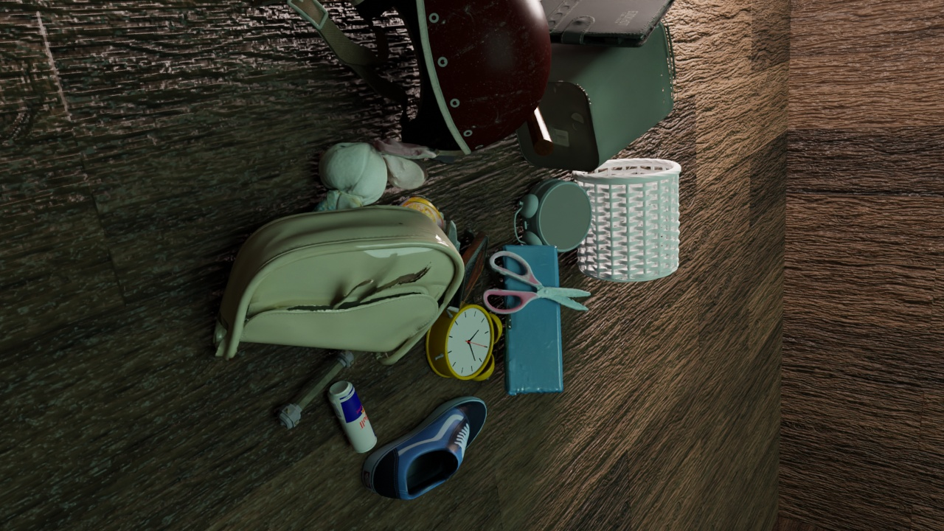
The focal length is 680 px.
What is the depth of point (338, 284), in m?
0.619
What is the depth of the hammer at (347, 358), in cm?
82.2
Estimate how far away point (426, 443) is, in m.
0.898
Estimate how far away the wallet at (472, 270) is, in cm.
96.0
